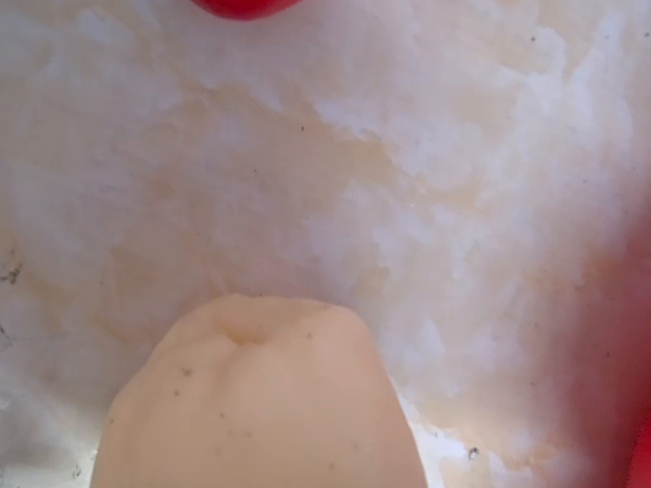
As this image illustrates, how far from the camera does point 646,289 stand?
0.156 meters

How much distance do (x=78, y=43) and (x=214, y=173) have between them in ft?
0.123

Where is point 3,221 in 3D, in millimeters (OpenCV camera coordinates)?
(-70, -5, 88)

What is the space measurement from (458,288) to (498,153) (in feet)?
0.115

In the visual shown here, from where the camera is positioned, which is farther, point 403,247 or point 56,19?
point 403,247

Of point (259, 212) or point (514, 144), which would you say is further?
point (514, 144)

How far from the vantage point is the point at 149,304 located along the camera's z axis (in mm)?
102

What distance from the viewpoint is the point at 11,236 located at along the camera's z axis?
0.089 m

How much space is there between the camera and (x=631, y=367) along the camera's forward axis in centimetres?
15.9

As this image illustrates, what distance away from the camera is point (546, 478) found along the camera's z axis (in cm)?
15.5

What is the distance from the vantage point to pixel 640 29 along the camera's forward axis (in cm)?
14.2

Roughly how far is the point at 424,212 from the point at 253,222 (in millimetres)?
46

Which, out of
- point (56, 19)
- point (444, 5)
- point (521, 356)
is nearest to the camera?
point (56, 19)

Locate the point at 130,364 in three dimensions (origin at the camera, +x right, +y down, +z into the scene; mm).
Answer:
(-48, 28, 102)

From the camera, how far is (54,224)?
3.62 inches

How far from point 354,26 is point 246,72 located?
0.091ft

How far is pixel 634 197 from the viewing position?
149mm

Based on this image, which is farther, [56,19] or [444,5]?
[444,5]

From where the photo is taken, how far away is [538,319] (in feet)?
0.471

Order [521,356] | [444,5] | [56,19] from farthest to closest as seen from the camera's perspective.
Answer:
[521,356], [444,5], [56,19]

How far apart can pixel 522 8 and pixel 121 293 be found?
0.391 ft

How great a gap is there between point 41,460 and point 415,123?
0.400ft

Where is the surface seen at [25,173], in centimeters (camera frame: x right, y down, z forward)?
(-6.4, -1.4, 8.9)
